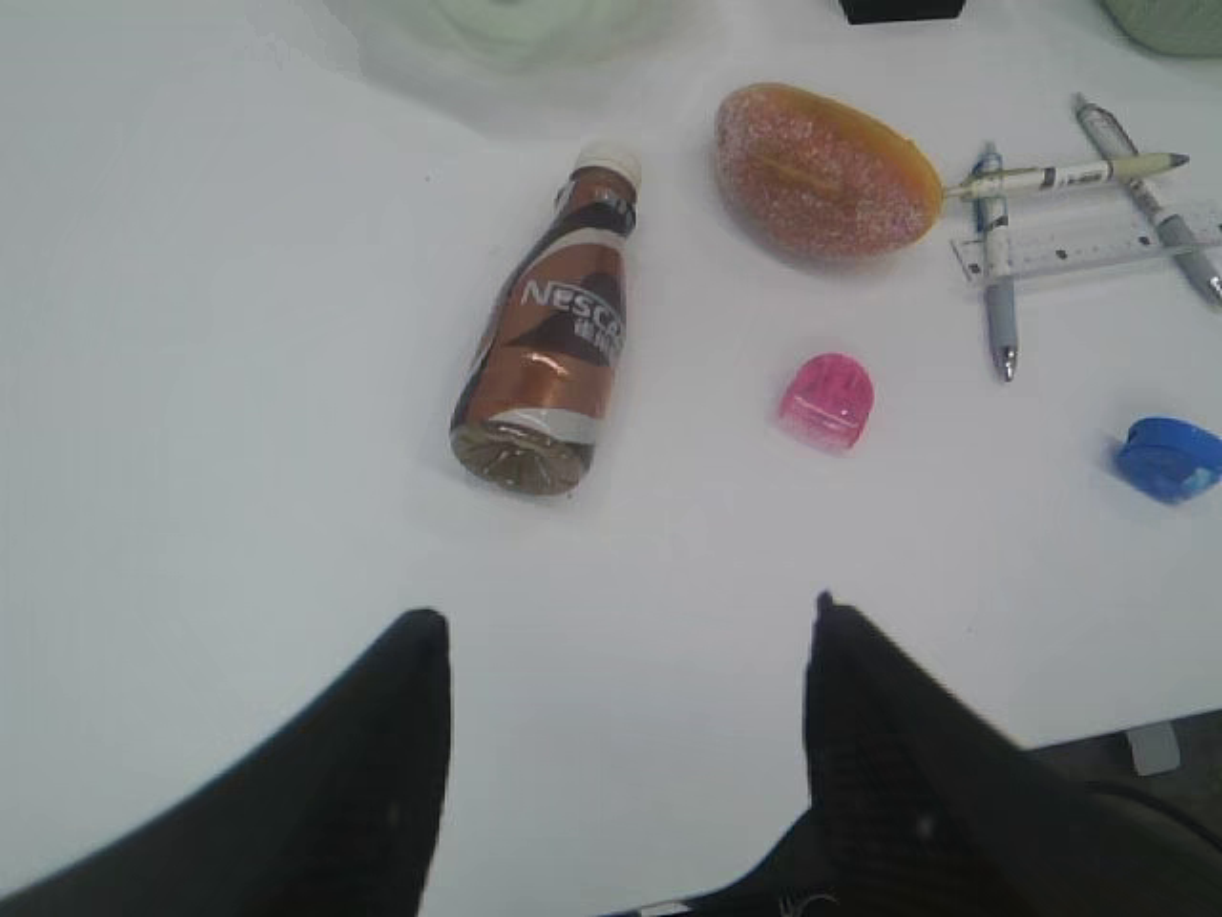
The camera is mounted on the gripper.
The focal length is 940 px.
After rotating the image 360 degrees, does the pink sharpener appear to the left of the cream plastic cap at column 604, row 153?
No.
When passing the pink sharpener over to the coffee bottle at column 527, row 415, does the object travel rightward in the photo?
No.
